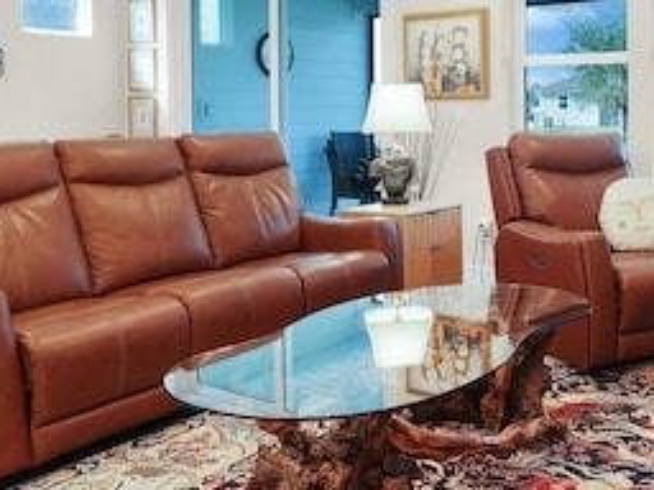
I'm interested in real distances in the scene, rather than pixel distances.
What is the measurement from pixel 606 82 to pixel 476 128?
0.88 m

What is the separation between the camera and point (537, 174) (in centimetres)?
398

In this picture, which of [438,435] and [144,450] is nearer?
[438,435]

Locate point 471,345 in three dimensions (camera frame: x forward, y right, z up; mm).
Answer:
(2463, 428, -293)

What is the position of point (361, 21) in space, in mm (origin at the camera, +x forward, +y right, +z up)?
(6320, 261, 1717)

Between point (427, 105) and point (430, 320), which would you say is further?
point (427, 105)

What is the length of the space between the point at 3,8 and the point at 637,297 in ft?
16.2

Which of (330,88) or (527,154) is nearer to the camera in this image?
(527,154)

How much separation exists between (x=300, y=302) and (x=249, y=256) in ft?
1.66

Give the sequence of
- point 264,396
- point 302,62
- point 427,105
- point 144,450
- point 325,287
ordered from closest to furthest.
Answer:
point 264,396
point 144,450
point 325,287
point 427,105
point 302,62

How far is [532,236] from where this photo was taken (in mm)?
3530

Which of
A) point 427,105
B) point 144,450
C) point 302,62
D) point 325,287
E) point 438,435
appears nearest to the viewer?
point 438,435

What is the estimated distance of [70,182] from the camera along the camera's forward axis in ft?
11.9

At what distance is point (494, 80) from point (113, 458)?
2.96 m

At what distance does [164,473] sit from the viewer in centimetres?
284

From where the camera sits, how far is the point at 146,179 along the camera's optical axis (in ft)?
12.5

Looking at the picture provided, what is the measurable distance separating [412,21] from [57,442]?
327cm

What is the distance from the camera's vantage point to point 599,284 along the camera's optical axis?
10.7 ft

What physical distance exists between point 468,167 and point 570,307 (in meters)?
2.44

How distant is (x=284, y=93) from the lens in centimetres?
636

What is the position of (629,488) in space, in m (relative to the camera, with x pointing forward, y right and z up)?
(2.37, 0.87, -0.70)

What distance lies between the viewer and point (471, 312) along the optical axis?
281 centimetres

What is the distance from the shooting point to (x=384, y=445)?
2359mm
